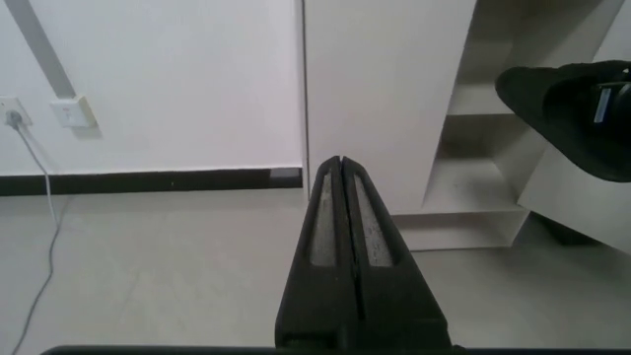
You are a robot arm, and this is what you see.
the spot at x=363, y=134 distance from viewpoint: 19.8 inches
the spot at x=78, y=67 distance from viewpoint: 25.3 inches
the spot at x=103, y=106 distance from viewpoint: 27.3 inches
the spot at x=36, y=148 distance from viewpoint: 29.2 inches
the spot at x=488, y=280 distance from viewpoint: 25.8 inches
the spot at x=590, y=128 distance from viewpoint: 11.4 inches
